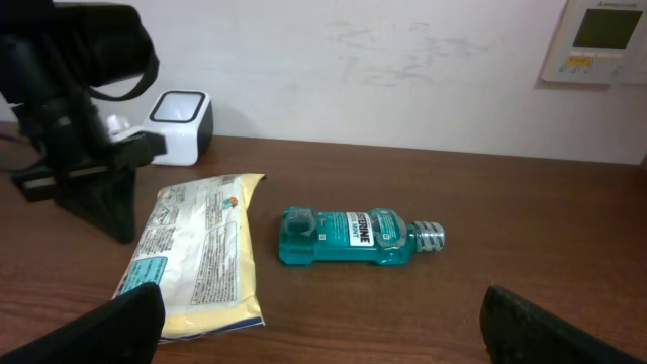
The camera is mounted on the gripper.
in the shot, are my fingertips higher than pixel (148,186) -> No.
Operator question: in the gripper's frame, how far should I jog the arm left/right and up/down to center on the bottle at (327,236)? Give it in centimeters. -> Move the gripper 0.5 centimeters right and 11.7 centimeters down.
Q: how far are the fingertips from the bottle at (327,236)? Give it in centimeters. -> 23.8 centimeters in a straight line.
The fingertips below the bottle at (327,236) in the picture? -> Yes.
